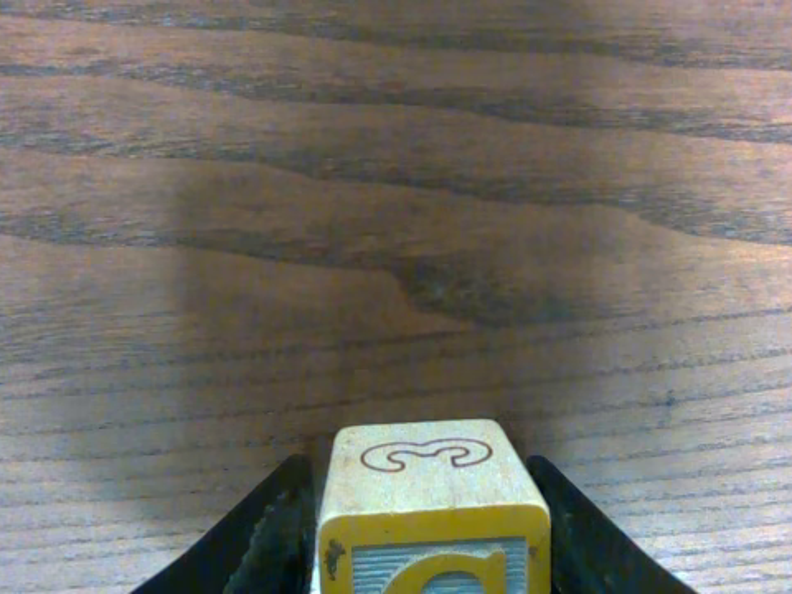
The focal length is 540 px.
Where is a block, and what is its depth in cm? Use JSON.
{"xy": [434, 517], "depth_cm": 6.8}
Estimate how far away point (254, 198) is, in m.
0.090
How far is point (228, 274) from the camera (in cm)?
9.1
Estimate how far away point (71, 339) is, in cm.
9.1
